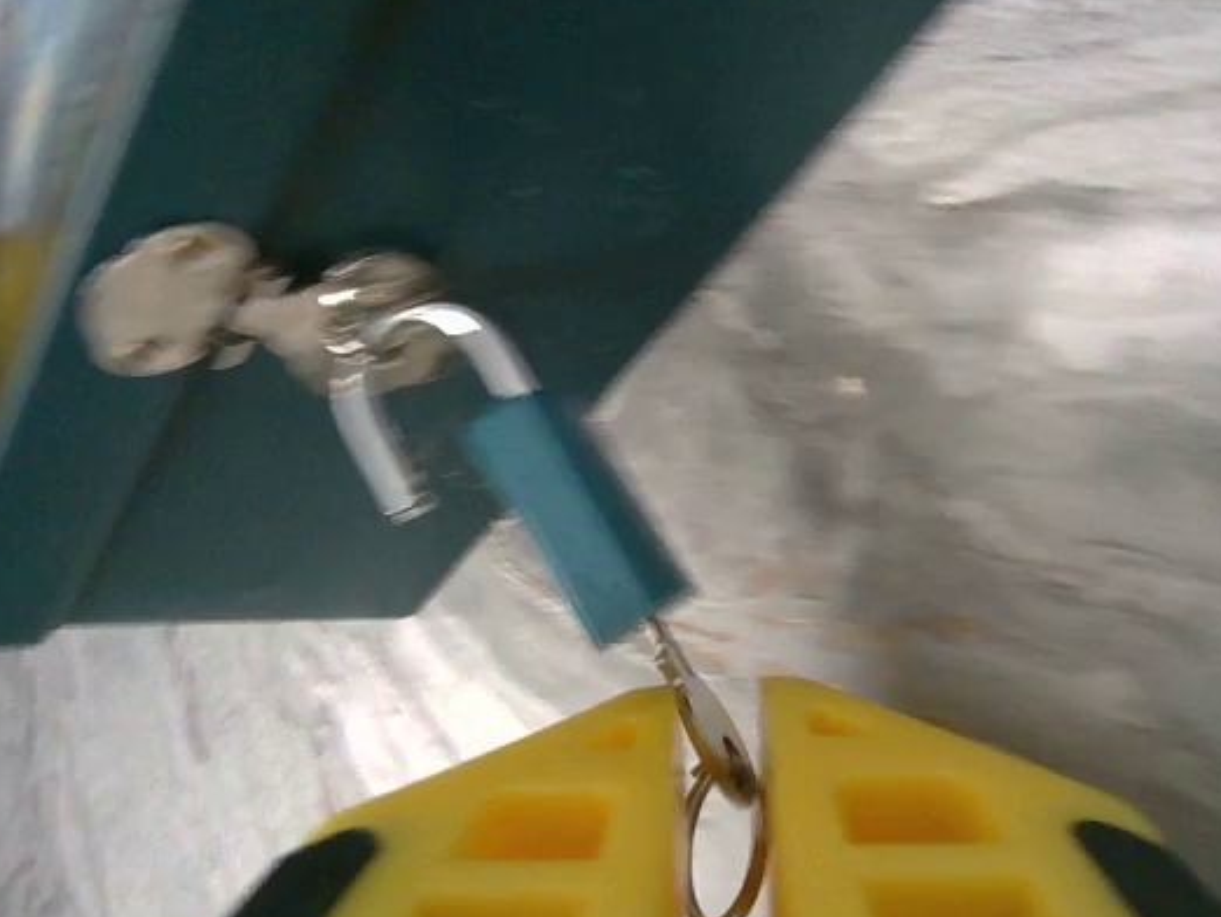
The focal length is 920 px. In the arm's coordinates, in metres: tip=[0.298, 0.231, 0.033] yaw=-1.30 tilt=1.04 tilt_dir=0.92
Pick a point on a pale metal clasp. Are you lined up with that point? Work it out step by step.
Pale metal clasp: pixel (174, 295)
Where the gripper would land if it went straight down: (724, 728)
Gap right in the image ≈ -0.028 m
Gap up in the image ≈ 0.043 m
Image right, in the arm's axes = (cos(yaw), sin(yaw)) = (cos(-1.30), sin(-1.30)) = (0.267, -0.964)
Image up, in the arm's axes = (-sin(yaw), cos(yaw)) = (0.964, 0.267)
Move = gap right · image right + gap up · image up = -0.028 · (0.267, -0.964) + 0.043 · (0.964, 0.267) = (0.034, 0.038) m
New position = tip + move = (0.298, 0.231) + (0.034, 0.038) = (0.332, 0.269) m
Distance to move = √(0.034² + 0.038²) = 0.051 m
Lined up (within 0.02 m)? 0.051 ≥ 0.02, so no
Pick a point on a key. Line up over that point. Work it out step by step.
Key: pixel (691, 709)
Where the gripper would land if it went straight down: (724, 728)
Gap right in the image ≈ 0.001 m
Gap up in the image ≈ 0.002 m
Image right, in the arm's axes = (cos(yaw), sin(yaw)) = (cos(-1.30), sin(-1.30)) = (0.267, -0.964)
Image up, in the arm's axes = (-sin(yaw), cos(yaw)) = (0.964, 0.267)
Move = gap right · image right + gap up · image up = 0.001 · (0.267, -0.964) + 0.002 · (0.964, 0.267) = (0.002, 0.000) m
New position = tip + move = (0.298, 0.231) + (0.002, 0.000) = (0.300, 0.231) m
Distance to move = √(0.002² + 0.000²) = 0.002 m
Lined up to begin with (within 0.02 m)? 0.002 < 0.02, so yes
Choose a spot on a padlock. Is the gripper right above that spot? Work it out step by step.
Padlock: pixel (567, 511)
Where the gripper would land if it went straight down: (724, 728)
Gap right in the image ≈ -0.002 m
Gap up in the image ≈ 0.020 m
Image right, in the arm's axes = (cos(yaw), sin(yaw)) = (cos(-1.30), sin(-1.30)) = (0.267, -0.964)
Image up, in the arm's axes = (-sin(yaw), cos(yaw)) = (0.964, 0.267)
Move = gap right · image right + gap up · image up = -0.002 · (0.267, -0.964) + 0.020 · (0.964, 0.267) = (0.019, 0.007) m
New position = tip + move = (0.298, 0.231) + (0.019, 0.007) = (0.317, 0.238) m
Distance to move = √(0.019² + 0.007²) = 0.02025 m
Lined up (within 0.02 m)? 0.02025 ≥ 0.02, so no
